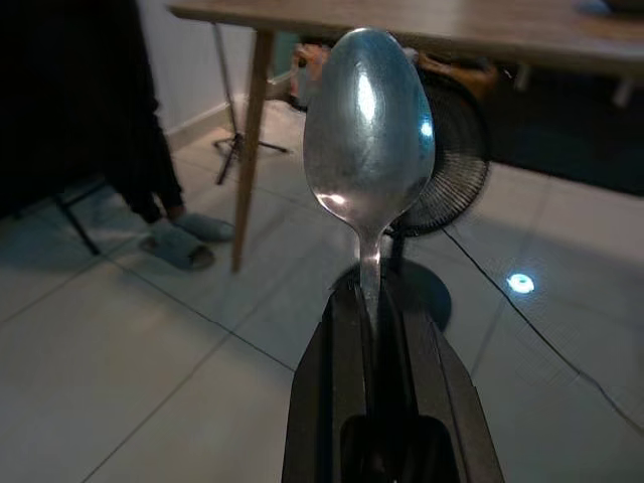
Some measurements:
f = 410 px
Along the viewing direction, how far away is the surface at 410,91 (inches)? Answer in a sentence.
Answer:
I'd estimate 4.6 inches.
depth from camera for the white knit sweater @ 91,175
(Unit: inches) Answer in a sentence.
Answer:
I don't see any white knit sweater in this image.
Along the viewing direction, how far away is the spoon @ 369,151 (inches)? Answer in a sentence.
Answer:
It's 4.5 inches away.
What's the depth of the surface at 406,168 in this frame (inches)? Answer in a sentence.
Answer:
The camera is 4.5 inches from the surface at 406,168.
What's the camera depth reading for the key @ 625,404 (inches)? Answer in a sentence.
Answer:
I don't see any key in this image.
